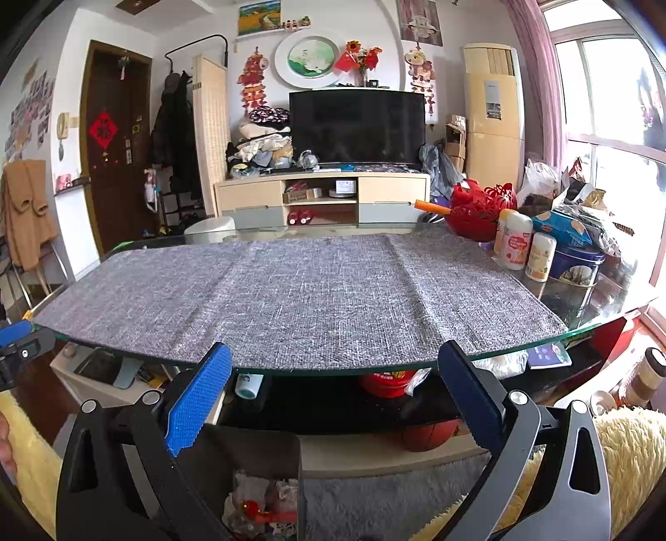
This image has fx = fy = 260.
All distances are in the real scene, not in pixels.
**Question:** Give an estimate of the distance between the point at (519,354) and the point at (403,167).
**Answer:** 166.2 cm

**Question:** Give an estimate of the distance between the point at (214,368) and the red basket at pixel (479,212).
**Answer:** 57.8 cm

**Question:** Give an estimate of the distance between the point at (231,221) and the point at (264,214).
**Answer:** 27.5 cm

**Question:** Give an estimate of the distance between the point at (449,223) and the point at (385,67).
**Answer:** 195.6 cm

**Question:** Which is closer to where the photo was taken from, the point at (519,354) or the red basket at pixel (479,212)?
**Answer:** The point at (519,354)

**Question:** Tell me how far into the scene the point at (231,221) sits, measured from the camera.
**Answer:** 149.2 cm

